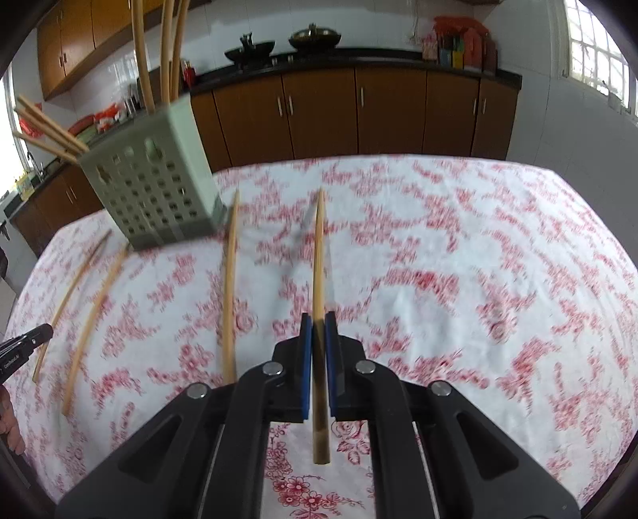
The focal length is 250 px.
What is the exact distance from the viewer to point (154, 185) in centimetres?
18.9

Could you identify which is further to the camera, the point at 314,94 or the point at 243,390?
the point at 314,94

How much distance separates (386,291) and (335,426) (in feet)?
0.338

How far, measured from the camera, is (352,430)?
114mm

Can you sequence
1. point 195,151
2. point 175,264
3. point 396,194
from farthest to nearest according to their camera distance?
point 396,194 → point 175,264 → point 195,151

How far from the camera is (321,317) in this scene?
0.128m

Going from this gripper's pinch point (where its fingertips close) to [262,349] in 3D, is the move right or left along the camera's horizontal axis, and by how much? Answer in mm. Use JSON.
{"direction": "left", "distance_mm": 39}

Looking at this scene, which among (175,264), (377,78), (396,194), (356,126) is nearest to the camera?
(175,264)

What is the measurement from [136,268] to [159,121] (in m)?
0.164

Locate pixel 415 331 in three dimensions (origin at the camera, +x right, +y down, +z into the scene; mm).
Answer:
(66, 48, 152)

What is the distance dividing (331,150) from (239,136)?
0.538 meters

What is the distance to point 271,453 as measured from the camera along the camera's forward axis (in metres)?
0.107

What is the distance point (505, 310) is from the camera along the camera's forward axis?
0.149 metres

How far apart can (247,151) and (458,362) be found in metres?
1.436

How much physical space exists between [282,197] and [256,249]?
88 millimetres

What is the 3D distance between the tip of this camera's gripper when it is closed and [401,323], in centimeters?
6.4

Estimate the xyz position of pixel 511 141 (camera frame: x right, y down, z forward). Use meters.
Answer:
(1.390, -0.852, 1.185)

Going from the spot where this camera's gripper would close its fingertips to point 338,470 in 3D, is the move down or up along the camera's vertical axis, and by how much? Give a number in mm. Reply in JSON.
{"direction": "down", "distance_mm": 79}

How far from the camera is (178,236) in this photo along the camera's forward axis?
238mm

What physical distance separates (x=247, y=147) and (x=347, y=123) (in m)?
0.579

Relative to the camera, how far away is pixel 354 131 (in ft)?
4.065

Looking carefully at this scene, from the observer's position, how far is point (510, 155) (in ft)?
4.118

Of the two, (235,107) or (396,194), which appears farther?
(235,107)

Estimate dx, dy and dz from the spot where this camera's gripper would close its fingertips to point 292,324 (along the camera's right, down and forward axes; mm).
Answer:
(-19, 8, 37)

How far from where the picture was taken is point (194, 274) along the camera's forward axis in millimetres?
207

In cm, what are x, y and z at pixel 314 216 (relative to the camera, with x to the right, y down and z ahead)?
(-0.3, -4.5, 24.9)

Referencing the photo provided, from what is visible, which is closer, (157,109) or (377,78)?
(157,109)
